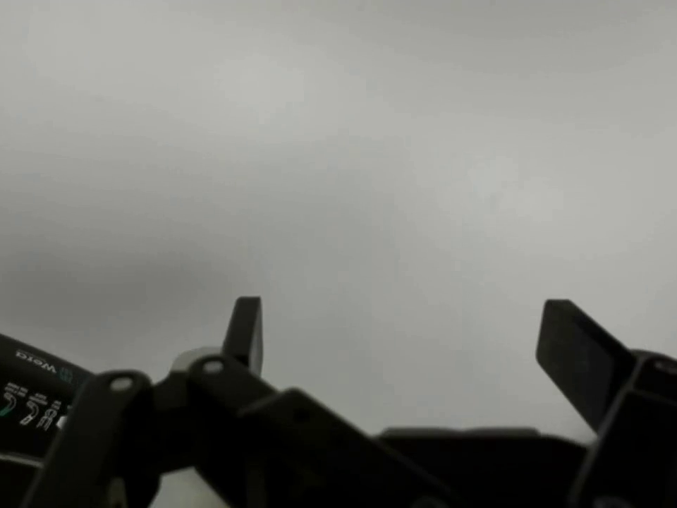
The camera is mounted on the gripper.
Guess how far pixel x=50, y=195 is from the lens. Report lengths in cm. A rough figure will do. From the viewpoint of this photo, pixel x=50, y=195 is 26 cm away.
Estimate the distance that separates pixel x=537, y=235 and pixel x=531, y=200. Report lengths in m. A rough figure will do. The distance from pixel x=537, y=235 to pixel x=531, y=200 is 0.03 m.
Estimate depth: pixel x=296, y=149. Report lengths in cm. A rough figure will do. Seen from the camera, pixel x=296, y=149 lies at a depth of 31 cm.
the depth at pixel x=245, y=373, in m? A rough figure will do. The range from the camera to pixel x=245, y=373 is 0.11 m.
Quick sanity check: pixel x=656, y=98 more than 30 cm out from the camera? yes
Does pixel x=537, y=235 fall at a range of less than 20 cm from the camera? no
